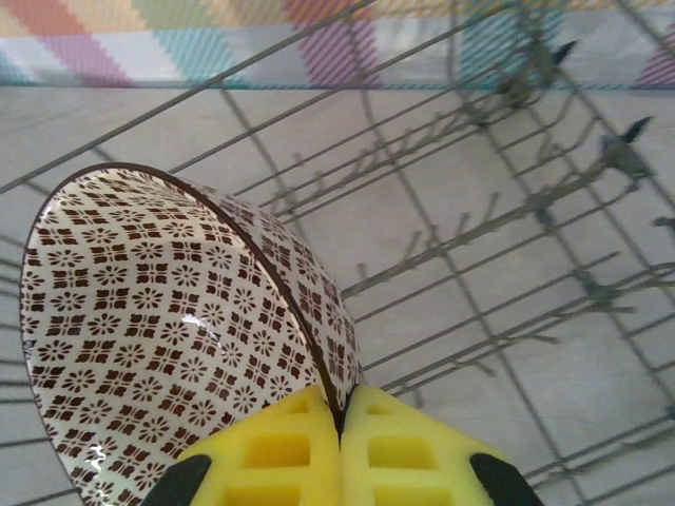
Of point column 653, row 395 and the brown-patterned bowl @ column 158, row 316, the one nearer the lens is the brown-patterned bowl @ column 158, row 316.
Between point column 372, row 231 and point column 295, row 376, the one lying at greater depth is point column 372, row 231.
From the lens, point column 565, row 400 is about 33.6 centimetres away.
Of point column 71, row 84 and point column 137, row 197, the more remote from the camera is point column 71, row 84.
